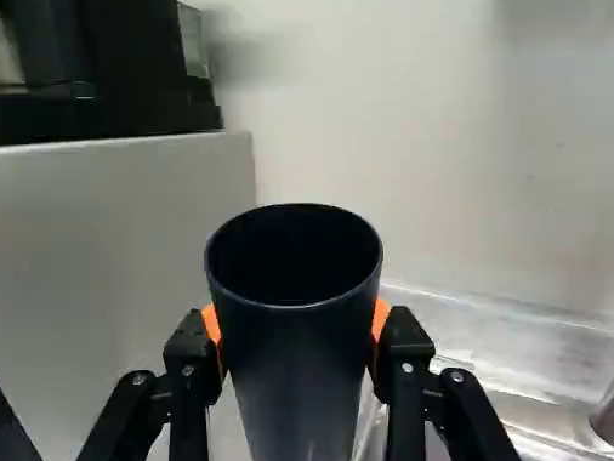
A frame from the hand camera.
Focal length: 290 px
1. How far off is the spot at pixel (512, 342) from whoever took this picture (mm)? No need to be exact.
403 millimeters
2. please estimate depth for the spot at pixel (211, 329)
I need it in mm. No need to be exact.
129 millimeters
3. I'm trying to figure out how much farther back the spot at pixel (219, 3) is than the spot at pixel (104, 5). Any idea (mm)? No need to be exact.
203 millimeters
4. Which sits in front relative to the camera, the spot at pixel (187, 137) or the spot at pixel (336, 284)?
The spot at pixel (336, 284)
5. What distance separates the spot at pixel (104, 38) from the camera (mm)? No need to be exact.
263 millimeters
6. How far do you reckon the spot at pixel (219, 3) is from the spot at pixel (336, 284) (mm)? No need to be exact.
518 millimeters
